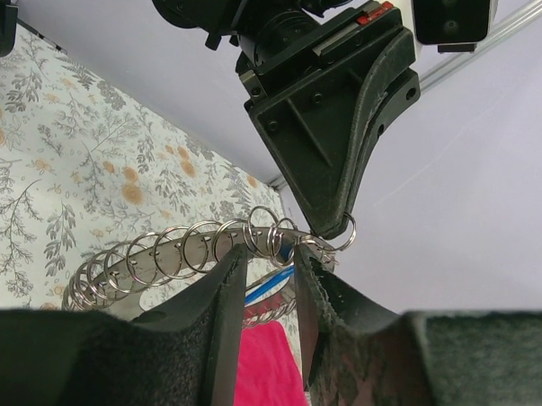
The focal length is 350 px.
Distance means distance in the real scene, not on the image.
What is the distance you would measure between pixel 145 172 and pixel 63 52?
27.2 cm

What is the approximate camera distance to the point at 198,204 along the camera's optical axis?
0.697 meters

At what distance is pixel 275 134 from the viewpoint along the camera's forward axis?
0.664 ft

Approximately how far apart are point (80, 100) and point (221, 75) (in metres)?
0.306

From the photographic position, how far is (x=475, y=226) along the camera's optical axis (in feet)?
2.274

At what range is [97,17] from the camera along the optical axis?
2.115 ft

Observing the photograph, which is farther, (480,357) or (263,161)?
(263,161)

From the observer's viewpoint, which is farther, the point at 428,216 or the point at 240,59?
the point at 428,216

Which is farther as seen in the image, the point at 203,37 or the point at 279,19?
the point at 203,37

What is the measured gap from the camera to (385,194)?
0.851 meters

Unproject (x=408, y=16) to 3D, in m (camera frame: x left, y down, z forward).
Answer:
(-0.084, -0.113, 0.213)

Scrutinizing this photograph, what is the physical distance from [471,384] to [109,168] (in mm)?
599

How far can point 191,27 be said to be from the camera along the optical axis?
268 millimetres

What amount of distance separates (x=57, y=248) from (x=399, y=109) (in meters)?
0.410

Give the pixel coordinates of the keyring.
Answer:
(350, 233)

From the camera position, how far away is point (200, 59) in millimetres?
744

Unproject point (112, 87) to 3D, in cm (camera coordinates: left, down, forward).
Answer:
(30.2, -22.1, 67.2)

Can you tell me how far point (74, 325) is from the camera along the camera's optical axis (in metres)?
0.033
